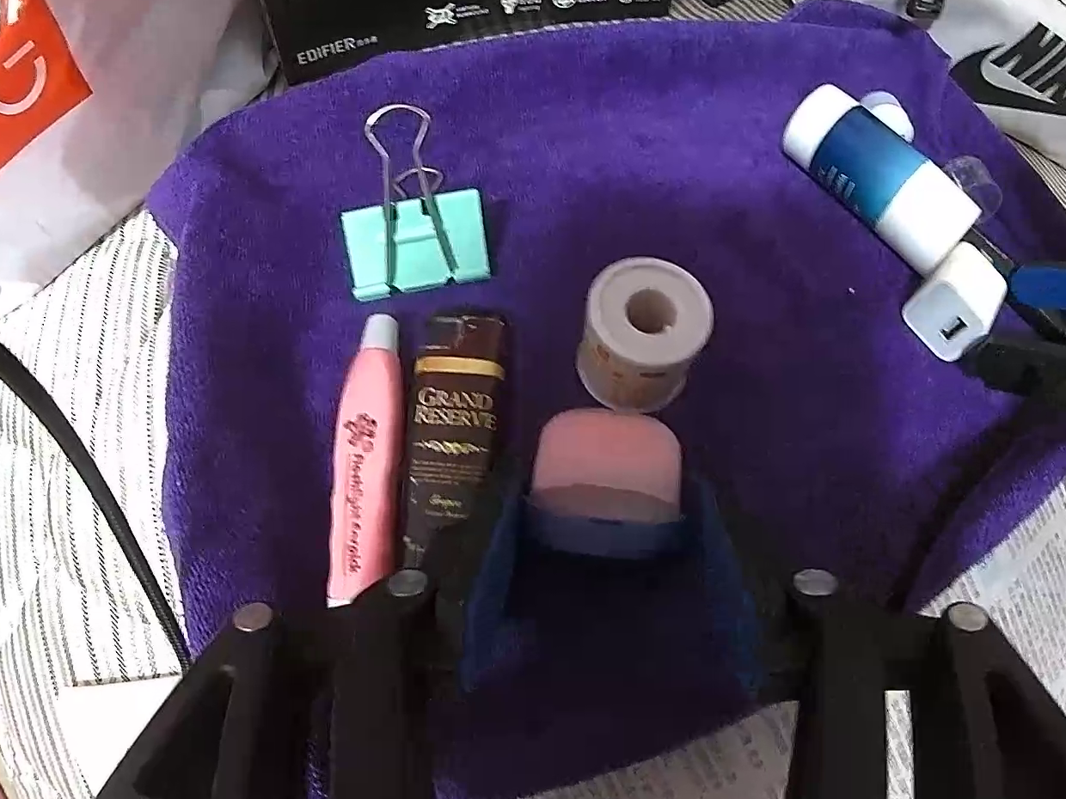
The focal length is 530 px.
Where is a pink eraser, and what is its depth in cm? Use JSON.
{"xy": [606, 463], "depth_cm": 11.4}
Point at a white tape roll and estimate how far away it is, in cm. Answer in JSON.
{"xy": [649, 315], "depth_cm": 12.5}
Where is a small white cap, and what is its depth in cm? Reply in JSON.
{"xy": [825, 106], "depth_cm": 16.6}
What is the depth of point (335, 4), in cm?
17.4
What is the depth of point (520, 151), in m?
0.18
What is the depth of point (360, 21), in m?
0.19
